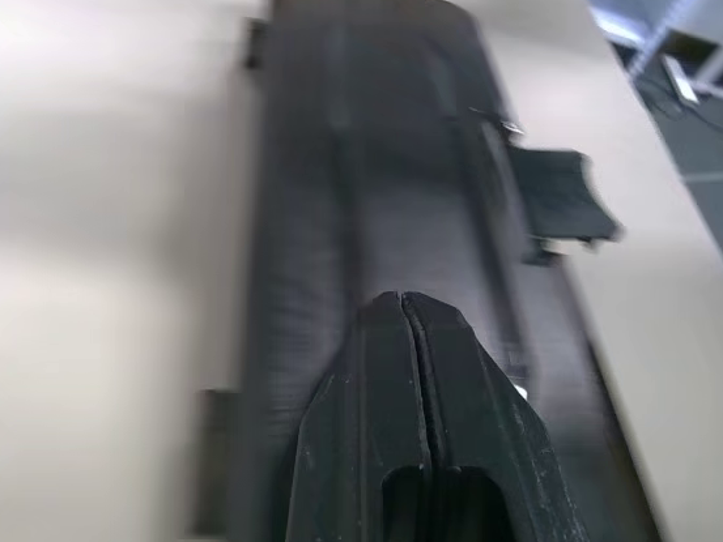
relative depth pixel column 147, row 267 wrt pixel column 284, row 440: 4 cm
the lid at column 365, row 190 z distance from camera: 12 cm
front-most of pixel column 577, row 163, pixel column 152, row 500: Pixel column 152, row 500
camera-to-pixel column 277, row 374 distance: 9 cm
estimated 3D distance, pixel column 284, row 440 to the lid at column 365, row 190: 6 cm
